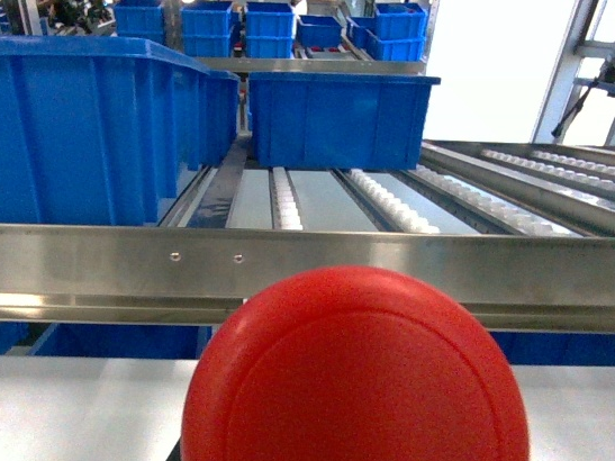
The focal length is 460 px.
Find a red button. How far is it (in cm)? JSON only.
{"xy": [353, 406], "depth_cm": 6.1}
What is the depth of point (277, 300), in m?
0.06
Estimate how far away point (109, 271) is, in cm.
41.5
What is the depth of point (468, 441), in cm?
6.0
